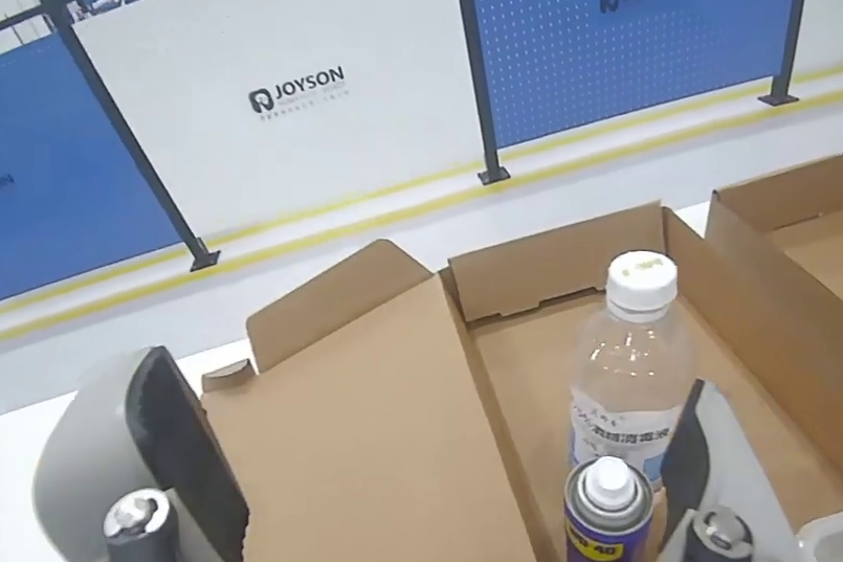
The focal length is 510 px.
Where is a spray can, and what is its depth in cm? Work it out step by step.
Pixel: (607, 495)
Opposite edges: (566, 526), (649, 526)
Size in the image = 649 - 566 = 83 px
Real size ≈ 3.9 cm
Distance = focal length · real size / size in the image = 510 · 3.9 / 83 = 24.0 cm
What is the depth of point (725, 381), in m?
0.39
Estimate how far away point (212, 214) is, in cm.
235.5
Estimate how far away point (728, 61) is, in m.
2.28
